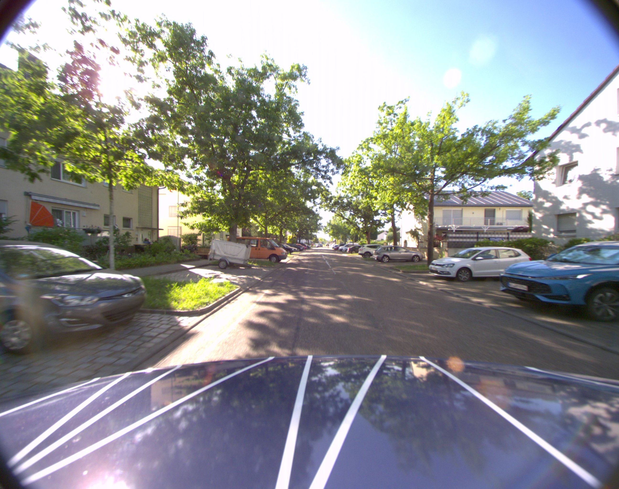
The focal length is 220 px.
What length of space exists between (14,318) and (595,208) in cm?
1962

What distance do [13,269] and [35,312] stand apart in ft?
7.21

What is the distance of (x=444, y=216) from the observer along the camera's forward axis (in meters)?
26.7

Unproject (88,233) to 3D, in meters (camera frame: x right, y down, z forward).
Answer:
(-12.04, -0.72, 11.80)

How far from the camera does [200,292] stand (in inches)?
252

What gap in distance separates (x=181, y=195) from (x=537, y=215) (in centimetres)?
1932

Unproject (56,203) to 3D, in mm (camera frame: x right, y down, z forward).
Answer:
(-13479, -2302, 11515)

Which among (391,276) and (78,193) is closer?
(391,276)

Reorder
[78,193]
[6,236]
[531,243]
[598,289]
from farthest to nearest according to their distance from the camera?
[78,193] > [531,243] > [6,236] > [598,289]

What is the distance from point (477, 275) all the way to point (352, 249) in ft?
83.7

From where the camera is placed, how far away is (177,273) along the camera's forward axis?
1095cm

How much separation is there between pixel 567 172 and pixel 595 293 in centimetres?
1339

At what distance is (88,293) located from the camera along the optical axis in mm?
3516

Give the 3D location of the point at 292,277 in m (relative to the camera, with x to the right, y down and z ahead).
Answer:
(-0.92, 1.54, 10.99)

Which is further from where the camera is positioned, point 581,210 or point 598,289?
point 581,210

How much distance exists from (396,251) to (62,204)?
22.3 meters

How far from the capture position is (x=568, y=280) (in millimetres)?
4628

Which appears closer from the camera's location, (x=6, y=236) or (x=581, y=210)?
(x=6, y=236)

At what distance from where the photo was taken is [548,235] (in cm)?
1270

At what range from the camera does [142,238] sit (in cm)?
1767

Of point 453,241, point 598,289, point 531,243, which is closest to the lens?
point 598,289

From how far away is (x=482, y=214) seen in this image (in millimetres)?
26445

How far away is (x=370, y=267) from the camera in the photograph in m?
16.4
